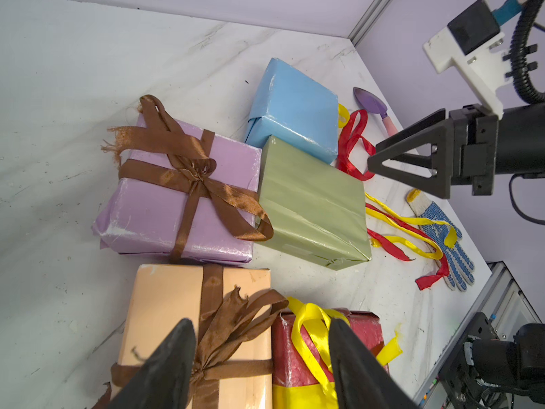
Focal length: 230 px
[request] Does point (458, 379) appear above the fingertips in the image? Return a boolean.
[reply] False.
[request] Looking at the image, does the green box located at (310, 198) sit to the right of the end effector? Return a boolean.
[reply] true
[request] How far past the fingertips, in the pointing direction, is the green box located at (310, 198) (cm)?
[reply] In the gripper's forward direction, the gap from the tips to the green box located at (310, 198) measures 21.7 cm.
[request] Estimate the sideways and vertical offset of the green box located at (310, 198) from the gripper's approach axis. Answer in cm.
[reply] To line the gripper up with the green box located at (310, 198) in its own frame, it should move 6.0 cm to the right and 4.9 cm down.
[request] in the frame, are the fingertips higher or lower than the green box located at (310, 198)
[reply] In the frame, the fingertips appear lower than the green box located at (310, 198).
